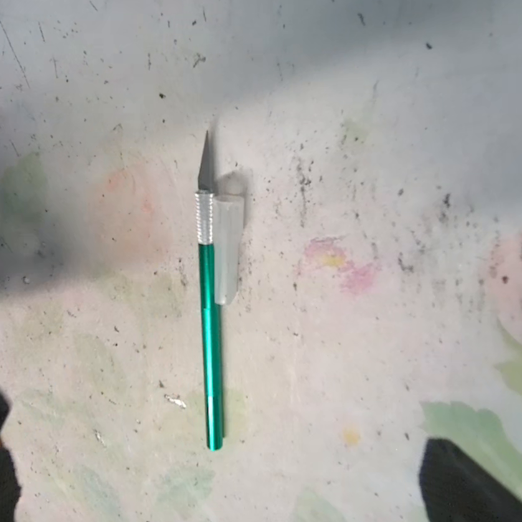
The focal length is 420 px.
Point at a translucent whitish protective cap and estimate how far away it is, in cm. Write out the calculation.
Position in the image: (230, 204)
Opposite edges: (228, 195), (228, 303)
Apparent size = 303 - 195 = 108 px
True size ≈ 4.4 cm
Distance from the camera = focal length × true size / apparent size = 420 × 4.4 / 108 = 17.1 cm
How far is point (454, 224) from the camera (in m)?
0.143
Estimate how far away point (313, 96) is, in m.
0.151
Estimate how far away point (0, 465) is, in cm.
8.9
